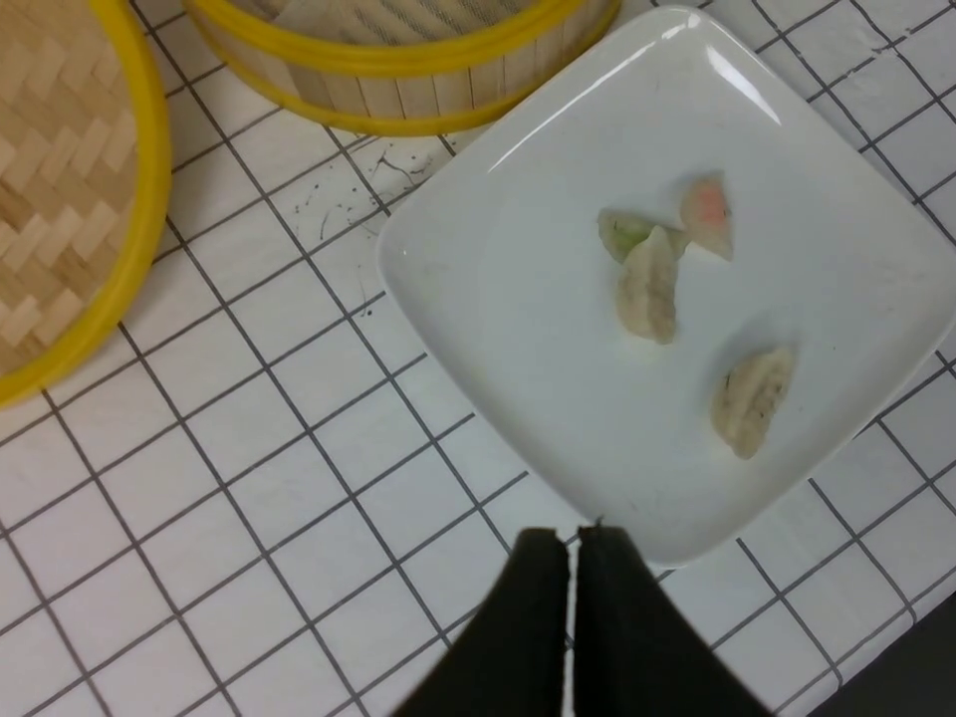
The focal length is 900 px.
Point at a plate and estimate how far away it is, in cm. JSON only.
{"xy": [667, 108], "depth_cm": 48.2}
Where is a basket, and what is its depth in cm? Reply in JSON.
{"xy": [433, 86], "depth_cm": 43.6}
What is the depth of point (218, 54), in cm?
48.2
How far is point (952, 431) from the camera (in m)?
0.456
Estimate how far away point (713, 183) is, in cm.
46.4
